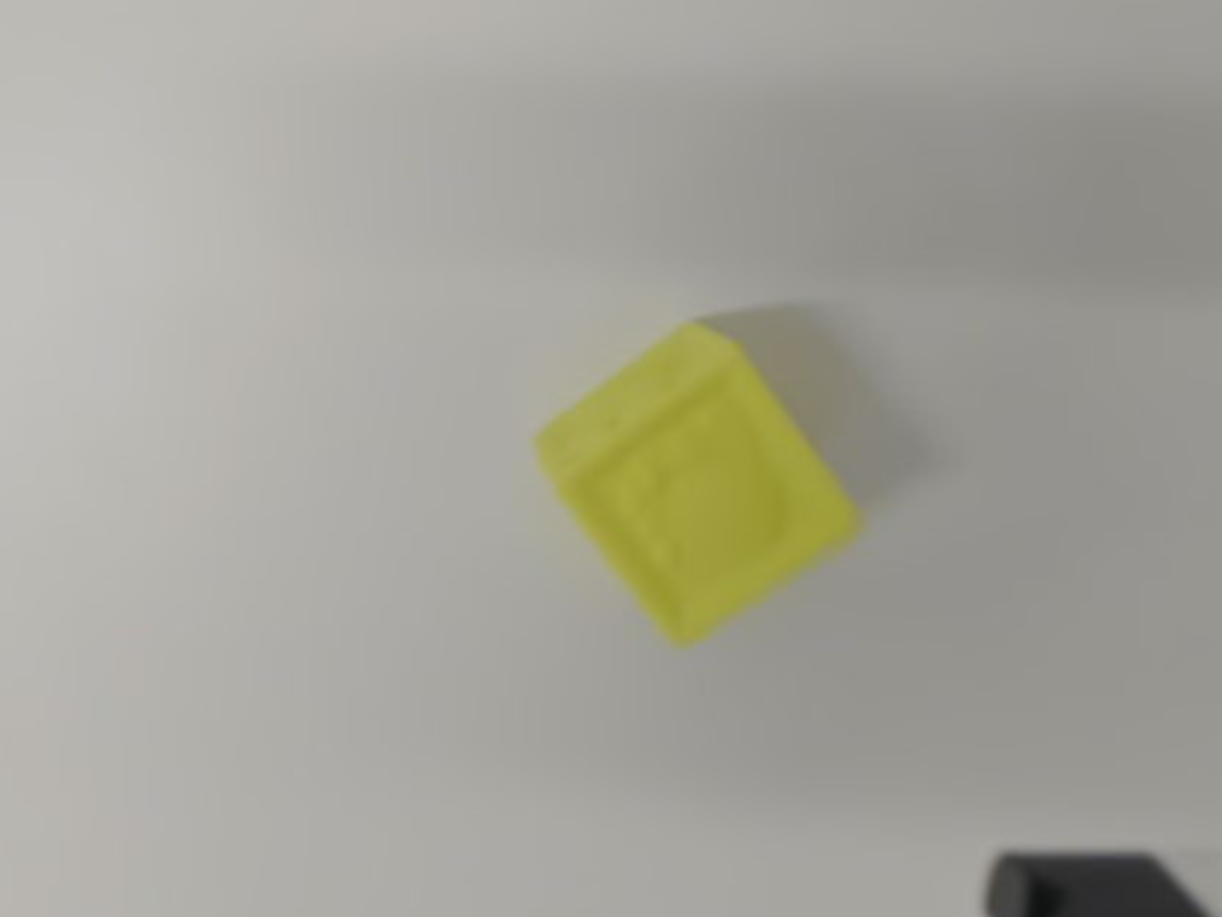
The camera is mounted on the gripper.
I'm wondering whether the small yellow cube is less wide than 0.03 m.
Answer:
no
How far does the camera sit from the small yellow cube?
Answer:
From where the picture was taken, the small yellow cube is about 0.354 m away.
